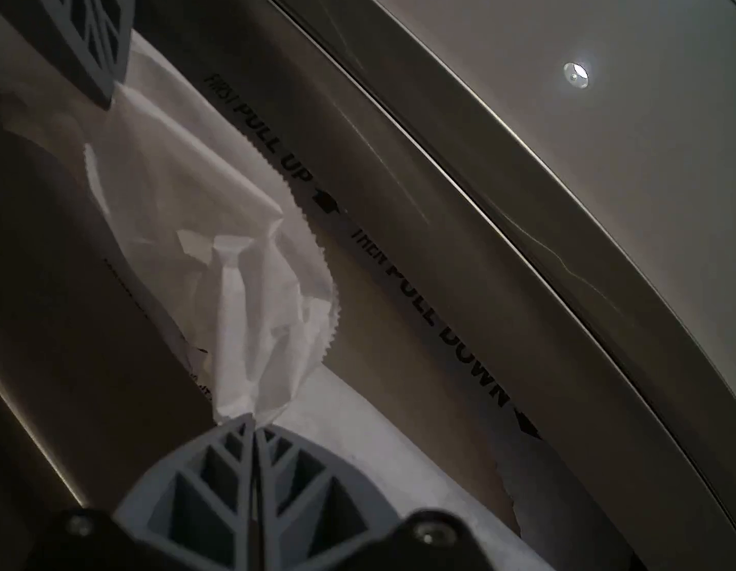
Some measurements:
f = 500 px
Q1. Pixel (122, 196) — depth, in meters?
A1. I'd say 0.121 meters.

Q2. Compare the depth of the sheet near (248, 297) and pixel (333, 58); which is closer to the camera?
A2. The sheet near (248, 297) is closer to the camera.

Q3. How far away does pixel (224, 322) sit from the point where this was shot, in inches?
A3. Pixel (224, 322) sits about 4.7 inches away.

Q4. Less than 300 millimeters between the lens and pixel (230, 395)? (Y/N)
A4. Y

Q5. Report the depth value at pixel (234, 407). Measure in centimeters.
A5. Pixel (234, 407) sits about 11.8 centimeters away.

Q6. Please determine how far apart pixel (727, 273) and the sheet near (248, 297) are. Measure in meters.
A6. That's roughly 0.167 meters.

